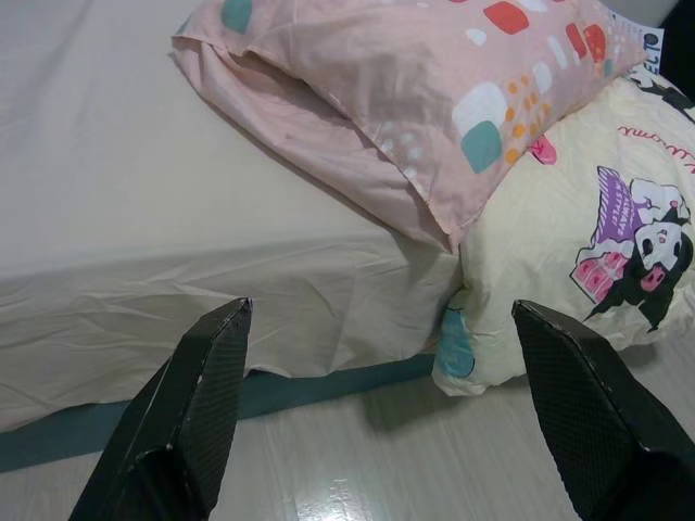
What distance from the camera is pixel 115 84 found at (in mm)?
517

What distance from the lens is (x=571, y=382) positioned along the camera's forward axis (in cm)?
8.5

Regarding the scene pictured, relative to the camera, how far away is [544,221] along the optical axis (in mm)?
506

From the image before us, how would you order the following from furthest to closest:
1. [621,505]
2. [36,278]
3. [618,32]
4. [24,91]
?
1. [618,32]
2. [24,91]
3. [36,278]
4. [621,505]

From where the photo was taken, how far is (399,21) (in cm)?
45.5

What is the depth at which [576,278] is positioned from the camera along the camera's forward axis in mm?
535

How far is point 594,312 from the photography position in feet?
1.956

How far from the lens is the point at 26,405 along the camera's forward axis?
44.4 cm

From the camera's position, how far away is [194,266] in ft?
1.332

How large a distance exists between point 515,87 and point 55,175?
476 mm

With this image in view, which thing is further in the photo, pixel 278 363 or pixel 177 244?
pixel 278 363

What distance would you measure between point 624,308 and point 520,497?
0.402 m

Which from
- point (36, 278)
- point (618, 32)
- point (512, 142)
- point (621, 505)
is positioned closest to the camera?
point (621, 505)

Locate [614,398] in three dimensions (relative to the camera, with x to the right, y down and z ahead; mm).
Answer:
(43, 25, 73)

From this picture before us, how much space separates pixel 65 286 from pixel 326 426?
521 millimetres

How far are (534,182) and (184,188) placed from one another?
15.66 inches

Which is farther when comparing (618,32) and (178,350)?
(618,32)

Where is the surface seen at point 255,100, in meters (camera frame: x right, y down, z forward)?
(-0.117, -0.179, 0.507)

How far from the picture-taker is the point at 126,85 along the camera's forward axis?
518 mm

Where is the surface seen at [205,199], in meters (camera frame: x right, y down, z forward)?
(-0.151, -0.055, 0.436)

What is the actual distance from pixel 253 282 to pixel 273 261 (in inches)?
1.14

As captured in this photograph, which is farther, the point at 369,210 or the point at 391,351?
the point at 391,351

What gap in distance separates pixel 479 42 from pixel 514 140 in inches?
4.37
